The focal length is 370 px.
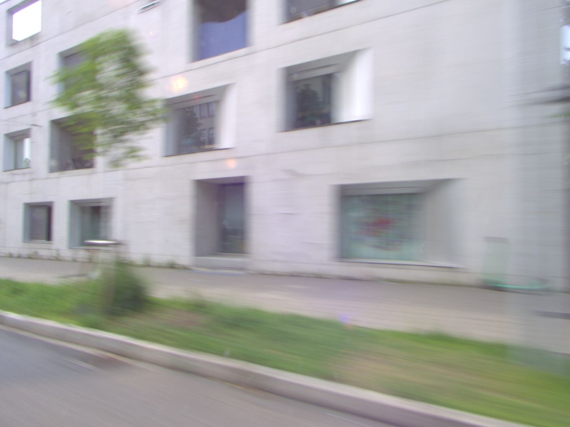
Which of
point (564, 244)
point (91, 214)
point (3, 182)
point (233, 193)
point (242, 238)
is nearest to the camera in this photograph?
point (564, 244)

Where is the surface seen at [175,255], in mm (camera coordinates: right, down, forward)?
(-4046, 1496, 13729)

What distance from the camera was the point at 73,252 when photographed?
1684 cm

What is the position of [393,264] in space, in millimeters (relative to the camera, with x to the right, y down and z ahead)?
(2862, 1295, 9848)

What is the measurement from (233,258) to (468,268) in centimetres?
713

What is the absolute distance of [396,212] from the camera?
1055 centimetres

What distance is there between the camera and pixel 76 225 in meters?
17.3

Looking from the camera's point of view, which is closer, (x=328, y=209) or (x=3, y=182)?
(x=328, y=209)

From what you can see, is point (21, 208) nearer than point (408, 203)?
No

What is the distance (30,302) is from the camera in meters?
7.13

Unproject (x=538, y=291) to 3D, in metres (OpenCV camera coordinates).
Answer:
(2.54, 0.75, 3.76)

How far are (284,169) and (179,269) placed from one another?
5.23 metres

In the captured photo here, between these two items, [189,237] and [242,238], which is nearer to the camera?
[189,237]

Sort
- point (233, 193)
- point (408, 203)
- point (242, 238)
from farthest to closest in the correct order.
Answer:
point (242, 238), point (233, 193), point (408, 203)

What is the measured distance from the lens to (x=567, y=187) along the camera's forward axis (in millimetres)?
8137

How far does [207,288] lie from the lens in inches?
366

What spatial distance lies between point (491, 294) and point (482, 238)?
1.37m

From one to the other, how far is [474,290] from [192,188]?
945 centimetres

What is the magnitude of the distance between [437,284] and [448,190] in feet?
7.47

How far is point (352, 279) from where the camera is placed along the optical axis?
34.0 ft

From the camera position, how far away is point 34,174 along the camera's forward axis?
18670 mm

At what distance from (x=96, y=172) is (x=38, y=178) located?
15.2ft

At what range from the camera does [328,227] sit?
10787 mm
